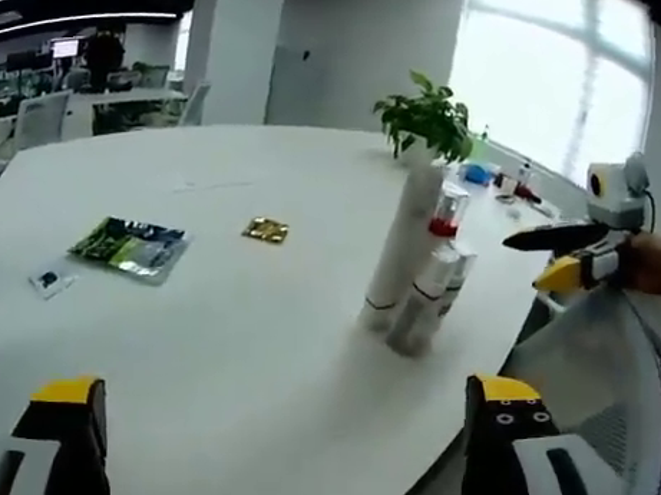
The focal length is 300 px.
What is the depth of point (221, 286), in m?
0.354
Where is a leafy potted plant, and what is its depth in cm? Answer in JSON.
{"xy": [425, 125], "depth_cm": 91.3}
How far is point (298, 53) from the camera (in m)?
3.256
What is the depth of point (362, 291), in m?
0.383
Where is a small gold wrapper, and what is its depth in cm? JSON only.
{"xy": [261, 228], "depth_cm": 48.0}
